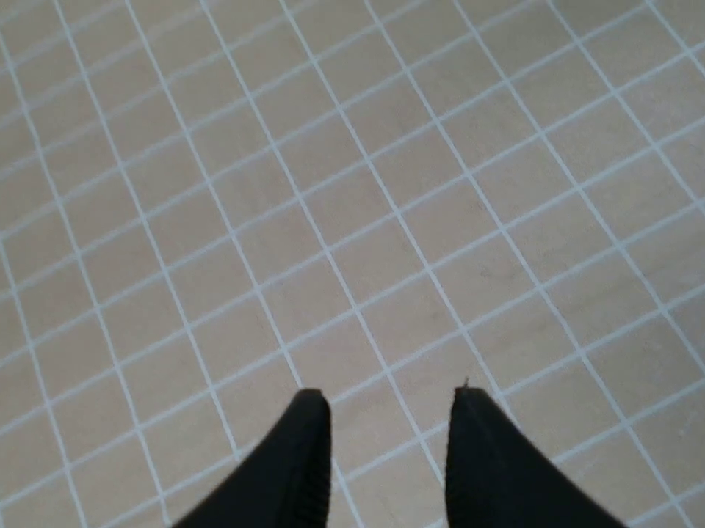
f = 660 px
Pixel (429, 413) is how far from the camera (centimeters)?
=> 35.2 cm
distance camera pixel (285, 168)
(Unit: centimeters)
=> 41.6 cm
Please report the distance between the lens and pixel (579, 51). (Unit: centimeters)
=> 39.5 cm
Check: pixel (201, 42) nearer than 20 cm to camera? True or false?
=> false
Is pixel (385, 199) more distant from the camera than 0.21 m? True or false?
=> true
